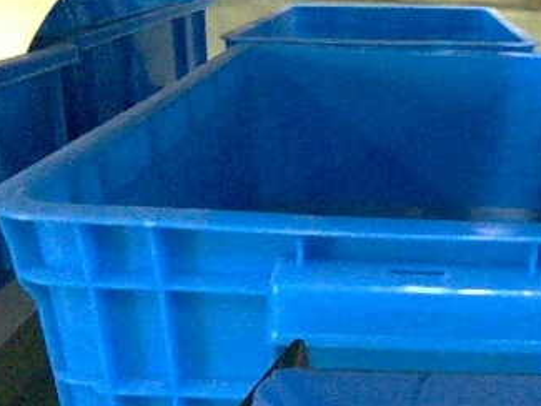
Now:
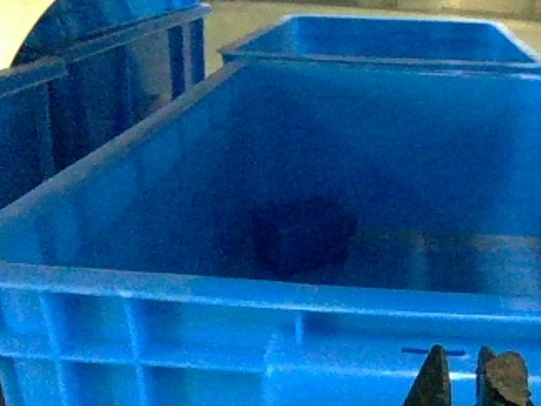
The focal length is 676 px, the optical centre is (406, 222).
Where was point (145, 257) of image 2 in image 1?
hidden
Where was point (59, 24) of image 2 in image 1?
[69, 14]
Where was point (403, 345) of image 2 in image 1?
[391, 267]
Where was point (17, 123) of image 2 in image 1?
[34, 106]
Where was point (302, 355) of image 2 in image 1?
[303, 275]
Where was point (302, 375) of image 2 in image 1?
[303, 292]
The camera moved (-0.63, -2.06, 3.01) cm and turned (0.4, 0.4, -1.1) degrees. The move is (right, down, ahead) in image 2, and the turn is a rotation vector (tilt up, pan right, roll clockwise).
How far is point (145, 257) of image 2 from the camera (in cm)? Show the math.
Match in image 1: hidden, so can't triangulate
Estimated depth ≈ 35.4 cm
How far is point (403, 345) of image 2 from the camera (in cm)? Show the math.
Match in image 1: (391, 267)
Lens distortion: small
Without the rotation = (391, 267) rotated by (-0.4, -0.4, 1.1) degrees = (385, 271)
Shift in y = 271 − 345 = -74 px
Pixels from centre = 271 − 222 = 49 px
Depth = (focal length × move down − pixels from centre × move ahead) ÷ shift = (676 × (-2.06) − 49 × 3.01) ÷ (-74) = (-1392.56 − 147.49) ÷ (-74) = -1540.05 ÷ (-74) = 20.8 cm
